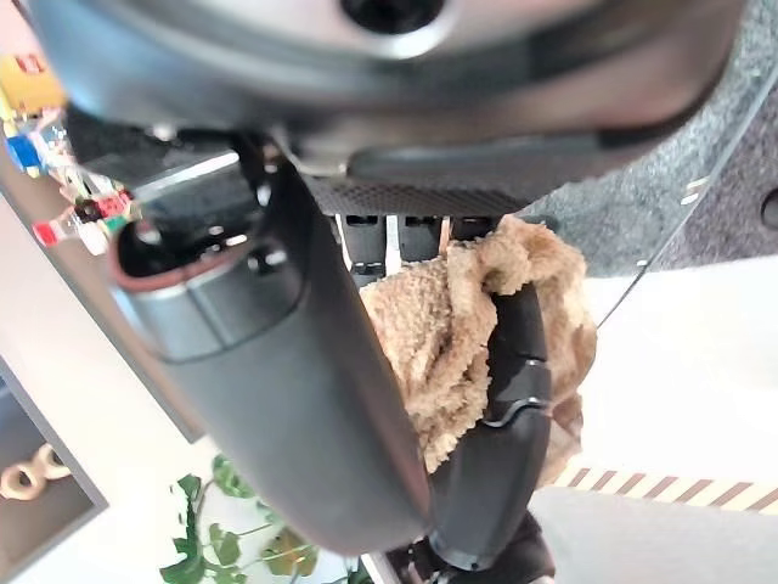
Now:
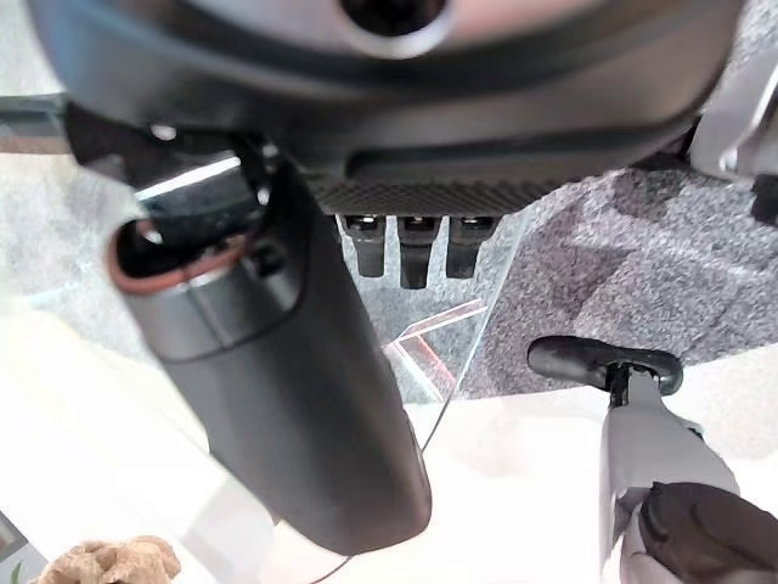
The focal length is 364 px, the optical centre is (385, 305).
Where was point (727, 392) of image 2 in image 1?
out of view
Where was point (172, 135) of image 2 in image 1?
on the gripper
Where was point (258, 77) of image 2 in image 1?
on the gripper
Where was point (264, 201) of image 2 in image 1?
on the gripper
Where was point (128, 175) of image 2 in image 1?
on the gripper
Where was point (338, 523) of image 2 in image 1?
on the gripper
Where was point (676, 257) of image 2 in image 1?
out of view
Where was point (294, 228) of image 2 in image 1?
on the gripper
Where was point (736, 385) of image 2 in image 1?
out of view
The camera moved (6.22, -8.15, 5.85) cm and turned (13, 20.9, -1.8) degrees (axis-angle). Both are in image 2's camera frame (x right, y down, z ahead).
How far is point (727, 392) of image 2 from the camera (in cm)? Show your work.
In image 1: out of view, so can't triangulate
Estimated depth ≈ 52.7 cm
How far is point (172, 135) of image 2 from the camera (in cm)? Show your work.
In image 1: it moves with the camera, so can't triangulate
Estimated depth ≈ 5.0 cm
